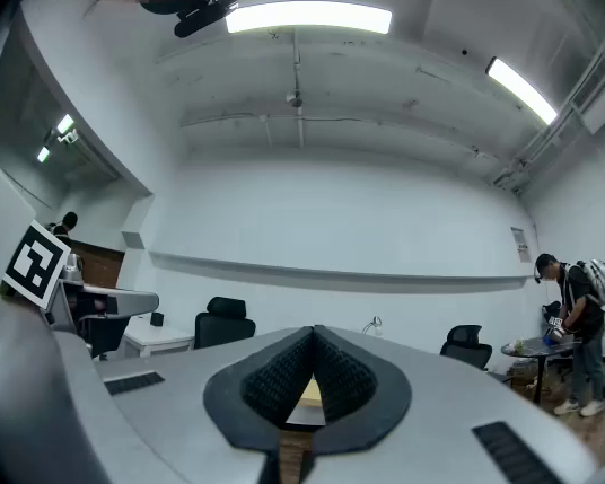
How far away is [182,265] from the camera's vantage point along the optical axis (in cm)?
172.4

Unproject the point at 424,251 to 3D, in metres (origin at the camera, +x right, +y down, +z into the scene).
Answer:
(1.245, 0.091, 1.495)

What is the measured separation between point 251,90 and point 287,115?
60.7cm

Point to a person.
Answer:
(577, 327)

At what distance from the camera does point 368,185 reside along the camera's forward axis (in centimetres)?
183.4

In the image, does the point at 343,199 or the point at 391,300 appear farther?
the point at 343,199

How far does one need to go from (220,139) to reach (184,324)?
239.2 centimetres

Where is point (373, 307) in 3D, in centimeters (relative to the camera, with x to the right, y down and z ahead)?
(66.2, 62.2, 147.2)

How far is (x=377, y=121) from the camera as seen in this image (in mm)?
1604

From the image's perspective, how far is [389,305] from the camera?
146.8 centimetres

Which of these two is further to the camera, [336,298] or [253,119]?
[253,119]

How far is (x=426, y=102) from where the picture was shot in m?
1.43

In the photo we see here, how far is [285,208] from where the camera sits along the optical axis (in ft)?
5.74

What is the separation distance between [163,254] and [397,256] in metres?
2.47

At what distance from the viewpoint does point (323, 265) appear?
149.5 centimetres

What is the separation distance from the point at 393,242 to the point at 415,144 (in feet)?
4.85

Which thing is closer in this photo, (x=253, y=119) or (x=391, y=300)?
(x=391, y=300)

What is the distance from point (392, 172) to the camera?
1920mm
